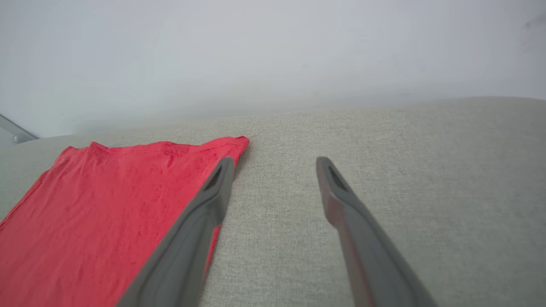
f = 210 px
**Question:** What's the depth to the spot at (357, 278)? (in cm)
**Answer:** 6.2cm

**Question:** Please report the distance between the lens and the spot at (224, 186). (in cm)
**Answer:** 8.9cm

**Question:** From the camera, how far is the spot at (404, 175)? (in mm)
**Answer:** 209mm

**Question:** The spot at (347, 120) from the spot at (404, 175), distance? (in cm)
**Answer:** 10.2cm

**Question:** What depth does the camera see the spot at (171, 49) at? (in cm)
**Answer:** 39.7cm

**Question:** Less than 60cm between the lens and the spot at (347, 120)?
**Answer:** yes

